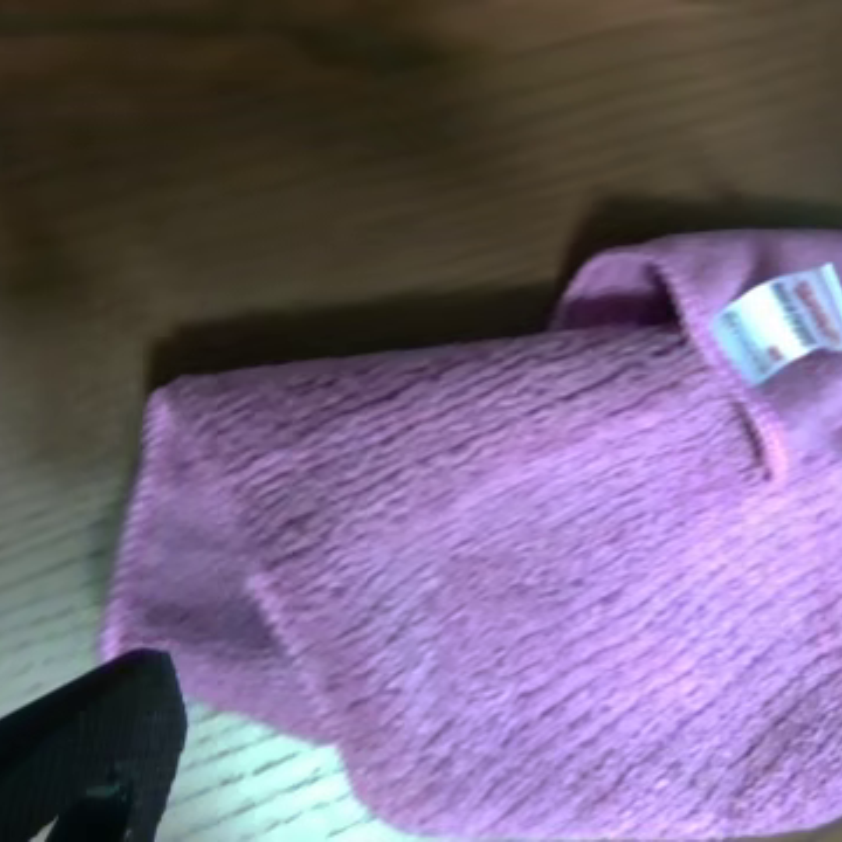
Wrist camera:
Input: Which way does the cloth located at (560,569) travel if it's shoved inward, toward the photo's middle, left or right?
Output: left
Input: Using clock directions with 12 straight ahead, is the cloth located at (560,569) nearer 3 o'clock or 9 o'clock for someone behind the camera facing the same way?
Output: 3 o'clock
